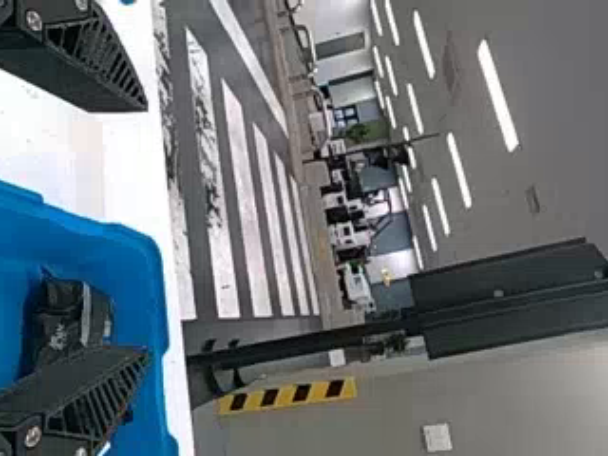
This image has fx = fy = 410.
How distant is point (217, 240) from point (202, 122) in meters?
About 0.91 m.
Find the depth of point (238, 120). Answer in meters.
About 4.16 m.
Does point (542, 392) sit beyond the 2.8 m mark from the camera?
No.
